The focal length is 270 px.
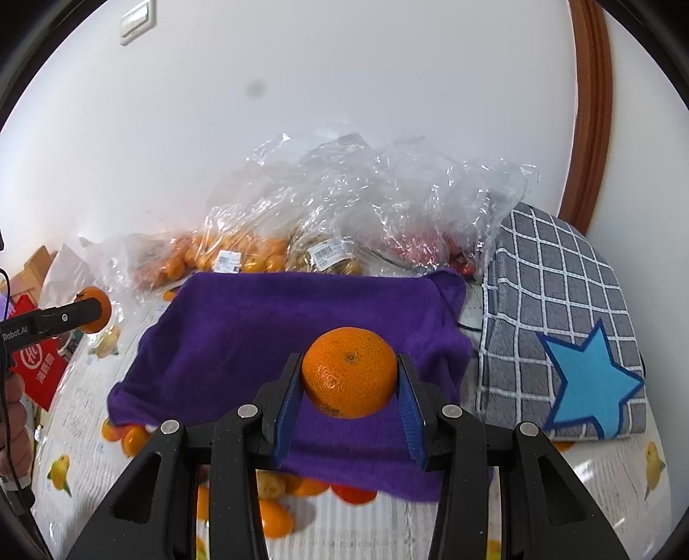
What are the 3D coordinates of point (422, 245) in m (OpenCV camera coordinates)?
(0.092, -0.060, 0.325)

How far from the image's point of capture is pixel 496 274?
274mm

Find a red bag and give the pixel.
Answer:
(38, 366)

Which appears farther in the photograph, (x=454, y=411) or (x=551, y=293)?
(x=551, y=293)

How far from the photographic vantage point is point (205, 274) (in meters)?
0.338

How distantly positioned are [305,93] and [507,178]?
12.51 inches

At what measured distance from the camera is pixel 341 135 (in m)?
0.364

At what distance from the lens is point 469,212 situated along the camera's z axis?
0.868 feet

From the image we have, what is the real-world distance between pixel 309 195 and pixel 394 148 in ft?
0.578

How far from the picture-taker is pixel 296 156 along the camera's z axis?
36.8 cm

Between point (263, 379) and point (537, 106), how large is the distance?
594 mm

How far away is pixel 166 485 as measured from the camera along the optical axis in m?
0.040

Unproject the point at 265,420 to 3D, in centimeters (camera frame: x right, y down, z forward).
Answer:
(-2.6, 3.9, 7.2)

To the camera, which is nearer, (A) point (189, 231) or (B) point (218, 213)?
(B) point (218, 213)

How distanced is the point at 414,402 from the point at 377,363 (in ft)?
0.079

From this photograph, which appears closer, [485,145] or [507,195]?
[507,195]

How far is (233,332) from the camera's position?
0.979 feet

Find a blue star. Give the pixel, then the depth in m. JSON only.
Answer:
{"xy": [567, 348], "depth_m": 0.215}

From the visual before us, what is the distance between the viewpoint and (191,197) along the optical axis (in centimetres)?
41.8

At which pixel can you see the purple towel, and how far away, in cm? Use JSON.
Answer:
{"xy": [267, 336], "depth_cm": 29.2}
